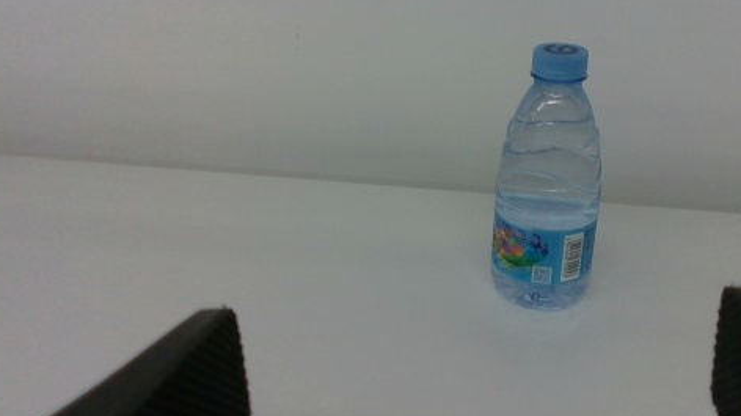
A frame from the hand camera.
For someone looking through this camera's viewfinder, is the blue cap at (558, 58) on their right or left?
right
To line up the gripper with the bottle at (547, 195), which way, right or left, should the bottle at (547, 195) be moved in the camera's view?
left
